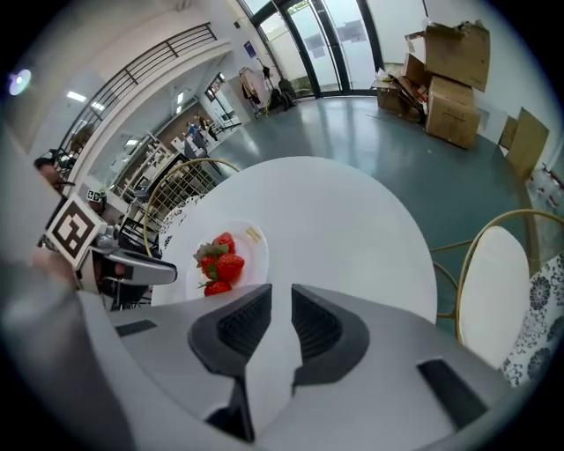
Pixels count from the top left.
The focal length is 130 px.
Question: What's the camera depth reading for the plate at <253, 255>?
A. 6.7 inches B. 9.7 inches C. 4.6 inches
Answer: A

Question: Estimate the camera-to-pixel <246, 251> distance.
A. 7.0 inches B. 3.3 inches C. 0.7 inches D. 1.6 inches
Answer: A

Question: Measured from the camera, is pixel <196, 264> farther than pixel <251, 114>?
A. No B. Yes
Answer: A

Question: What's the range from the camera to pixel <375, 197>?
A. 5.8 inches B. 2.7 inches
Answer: A

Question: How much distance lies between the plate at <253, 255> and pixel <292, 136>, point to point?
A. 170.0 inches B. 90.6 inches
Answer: B

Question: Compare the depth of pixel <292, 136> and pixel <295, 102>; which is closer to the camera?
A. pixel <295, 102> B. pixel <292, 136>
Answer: B

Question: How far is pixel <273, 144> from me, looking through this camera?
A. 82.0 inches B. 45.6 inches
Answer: A

